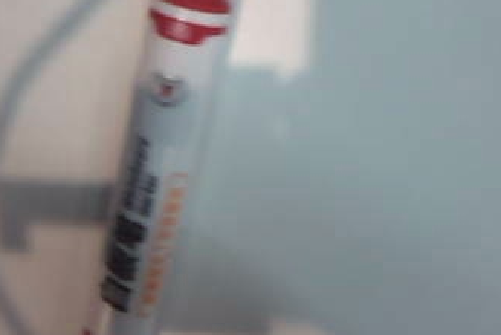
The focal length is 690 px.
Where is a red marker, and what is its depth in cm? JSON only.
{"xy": [188, 22], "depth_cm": 13.4}
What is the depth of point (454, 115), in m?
0.14
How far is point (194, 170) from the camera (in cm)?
15.2
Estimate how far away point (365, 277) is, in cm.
15.5
